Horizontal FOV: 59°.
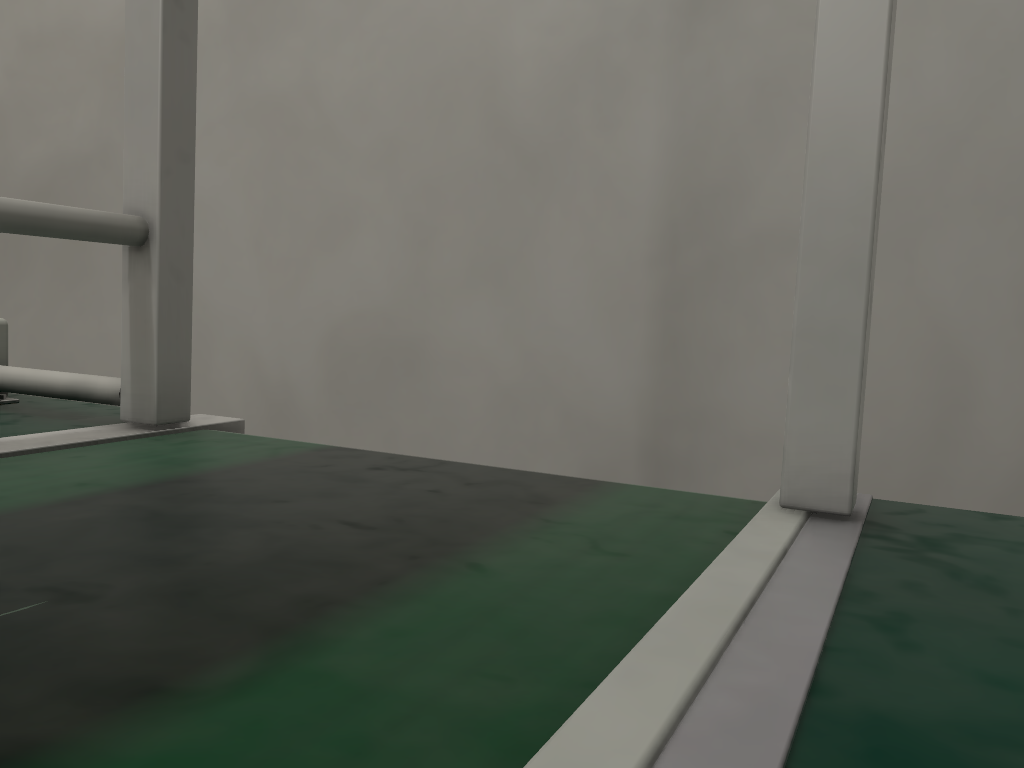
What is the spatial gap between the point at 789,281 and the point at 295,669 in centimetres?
130.3

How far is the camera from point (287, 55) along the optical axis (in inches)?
69.67

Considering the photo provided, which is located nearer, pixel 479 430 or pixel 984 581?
pixel 984 581

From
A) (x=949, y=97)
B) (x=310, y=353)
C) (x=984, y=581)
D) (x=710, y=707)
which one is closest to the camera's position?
(x=710, y=707)

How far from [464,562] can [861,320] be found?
0.646 ft

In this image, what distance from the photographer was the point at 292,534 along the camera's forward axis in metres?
0.334

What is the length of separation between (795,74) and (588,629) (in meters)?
1.320

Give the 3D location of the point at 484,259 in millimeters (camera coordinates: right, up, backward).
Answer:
(-49, 221, -1619)

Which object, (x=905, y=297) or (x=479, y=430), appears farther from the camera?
(x=479, y=430)

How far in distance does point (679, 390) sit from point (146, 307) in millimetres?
1063

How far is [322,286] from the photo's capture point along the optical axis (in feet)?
5.795

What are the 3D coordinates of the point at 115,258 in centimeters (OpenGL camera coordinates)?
(-86.5, 27.4, -198.9)

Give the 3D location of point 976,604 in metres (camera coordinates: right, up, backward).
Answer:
(0.146, -0.069, -0.287)

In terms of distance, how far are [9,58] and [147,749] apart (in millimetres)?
2348

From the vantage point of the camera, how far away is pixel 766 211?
141.3 cm

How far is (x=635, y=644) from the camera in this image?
240mm

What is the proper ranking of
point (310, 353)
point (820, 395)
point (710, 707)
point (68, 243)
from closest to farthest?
point (710, 707) → point (820, 395) → point (310, 353) → point (68, 243)

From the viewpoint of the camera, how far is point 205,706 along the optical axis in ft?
0.631

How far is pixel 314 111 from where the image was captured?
1.751 meters

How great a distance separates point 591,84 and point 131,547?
4.452 feet

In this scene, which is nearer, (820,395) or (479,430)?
(820,395)

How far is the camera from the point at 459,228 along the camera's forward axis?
5.367 ft

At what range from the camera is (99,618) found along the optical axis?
24.0 cm
